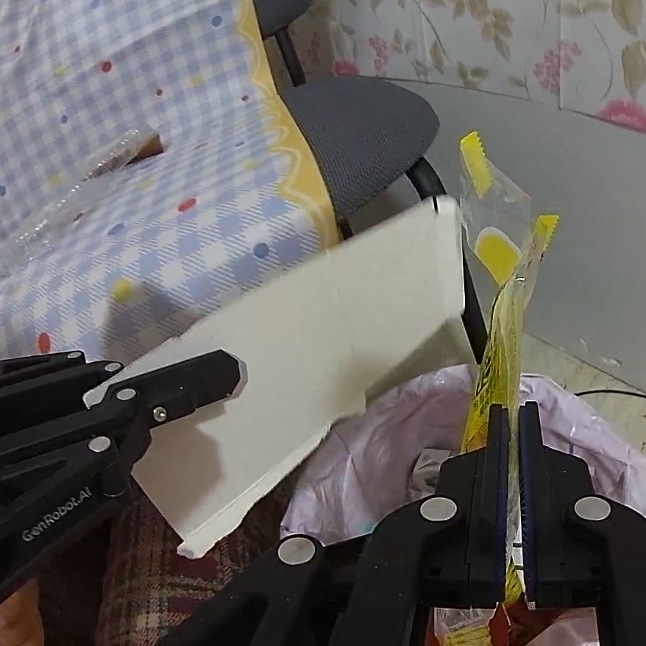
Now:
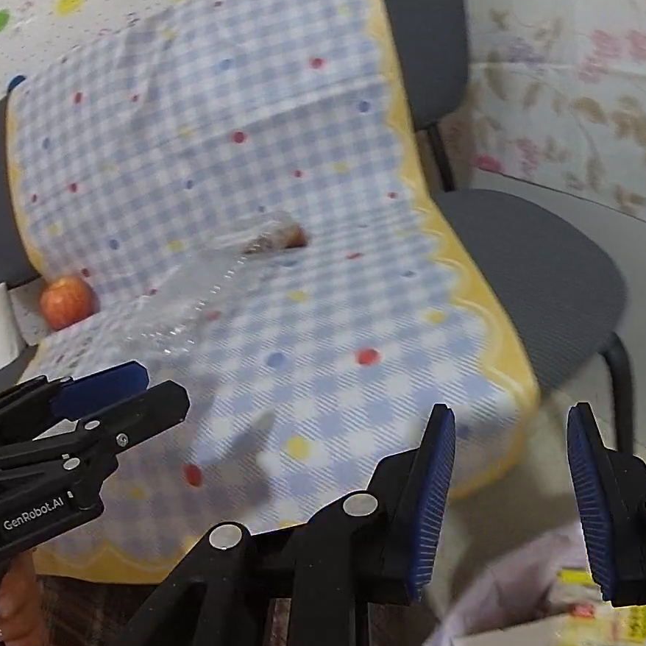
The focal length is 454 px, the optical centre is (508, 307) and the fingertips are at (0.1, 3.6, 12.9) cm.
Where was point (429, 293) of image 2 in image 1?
[251, 153]
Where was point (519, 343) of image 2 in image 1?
[317, 166]
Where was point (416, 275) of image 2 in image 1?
[244, 144]
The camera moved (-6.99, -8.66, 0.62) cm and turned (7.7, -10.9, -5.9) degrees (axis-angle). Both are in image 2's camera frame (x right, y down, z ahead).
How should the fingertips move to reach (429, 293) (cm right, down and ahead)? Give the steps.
In image 1: (251, 153)
Lens distortion: too large to triangulate
Estimated depth ≈ 34.5 cm
Right of the camera = (x − centre x) × depth / focal length = (429 − 508) × 34.5 / 454 = -6.0 cm
Down from the camera = (y − centre y) × depth / focal length = (293 − 307) × 34.5 / 454 = -1.1 cm
Offset = (right, down, depth) − fingertips = (-6.0, -1.1, 34.5) − (0.1, 3.6, 12.9) = (-6.1, -4.7, 21.6) cm
Between the fingers? no
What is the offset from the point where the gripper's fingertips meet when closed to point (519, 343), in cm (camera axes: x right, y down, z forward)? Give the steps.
In image 1: (317, 166)
Lens distortion: too large to triangulate
Estimated depth ≈ 29.1 cm
Right of the camera = (x − centre x) × depth / focal length = (519 − 508) × 29.1 / 454 = 0.7 cm
Down from the camera = (y − centre y) × depth / focal length = (343 − 307) × 29.1 / 454 = 2.3 cm
Offset = (right, down, depth) − fingertips = (0.7, 2.3, 29.1) − (0.1, 3.6, 12.9) = (0.6, -1.3, 16.2) cm
Between the fingers? no
